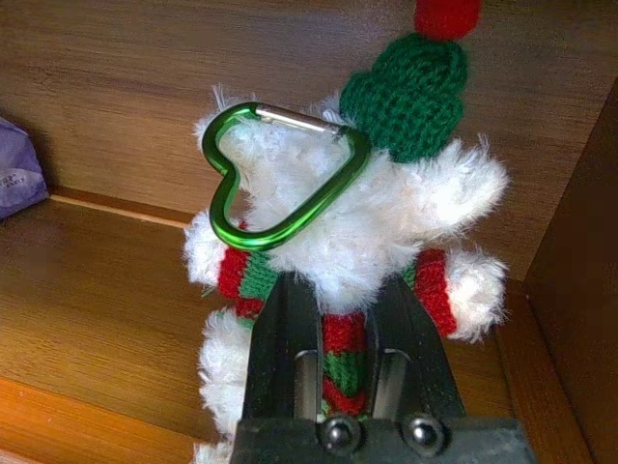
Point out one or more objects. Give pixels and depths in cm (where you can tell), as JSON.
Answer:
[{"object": "purple box", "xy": [19, 169]}, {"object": "green heart-shaped clip", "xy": [281, 174], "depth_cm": 8.8}, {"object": "toy", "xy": [386, 222], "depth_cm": 8.7}]

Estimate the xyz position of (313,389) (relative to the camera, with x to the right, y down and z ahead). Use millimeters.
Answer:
(2, 30, 73)

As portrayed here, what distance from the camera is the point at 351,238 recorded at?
83mm

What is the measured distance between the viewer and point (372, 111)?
0.086 m

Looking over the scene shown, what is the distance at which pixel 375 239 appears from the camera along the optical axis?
0.085 m

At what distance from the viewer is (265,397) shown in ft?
0.217

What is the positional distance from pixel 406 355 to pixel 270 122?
0.060 meters

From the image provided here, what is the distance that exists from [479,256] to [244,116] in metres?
0.067

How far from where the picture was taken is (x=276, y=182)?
0.089 metres

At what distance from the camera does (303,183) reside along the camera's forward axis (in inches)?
3.38

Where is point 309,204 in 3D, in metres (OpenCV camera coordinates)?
(0.001, -0.006, 0.082)

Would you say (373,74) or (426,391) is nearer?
(426,391)

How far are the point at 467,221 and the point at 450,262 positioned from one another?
0.012m

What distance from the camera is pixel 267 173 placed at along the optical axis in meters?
0.090

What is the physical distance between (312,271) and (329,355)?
0.064 ft

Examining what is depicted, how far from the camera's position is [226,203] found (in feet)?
0.293

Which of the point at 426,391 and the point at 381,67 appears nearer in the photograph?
the point at 426,391
